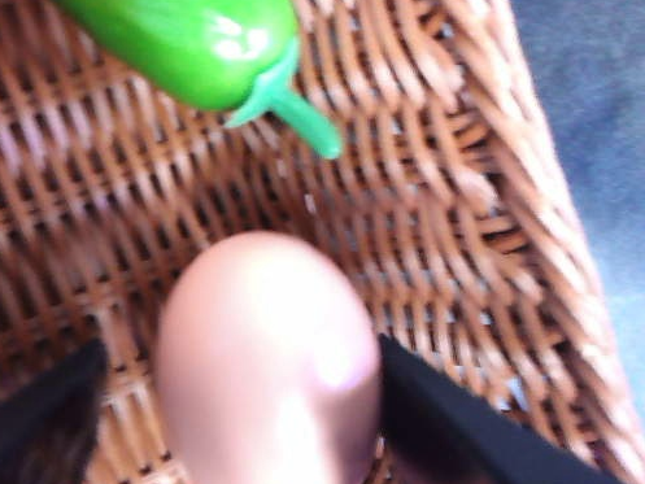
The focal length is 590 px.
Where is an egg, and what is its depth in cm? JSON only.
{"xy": [266, 360], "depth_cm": 9.7}
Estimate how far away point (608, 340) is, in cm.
11.5
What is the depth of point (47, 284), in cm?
12.8
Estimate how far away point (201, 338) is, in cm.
10.1
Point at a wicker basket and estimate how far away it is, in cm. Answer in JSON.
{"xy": [77, 187], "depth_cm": 13.0}
